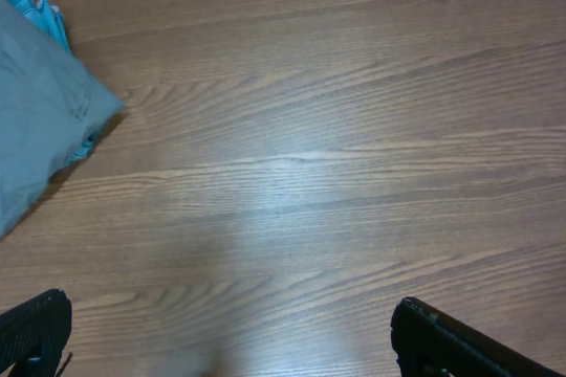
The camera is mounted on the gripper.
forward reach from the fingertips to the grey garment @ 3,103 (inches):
13
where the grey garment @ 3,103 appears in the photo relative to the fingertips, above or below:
above
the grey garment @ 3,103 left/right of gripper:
left
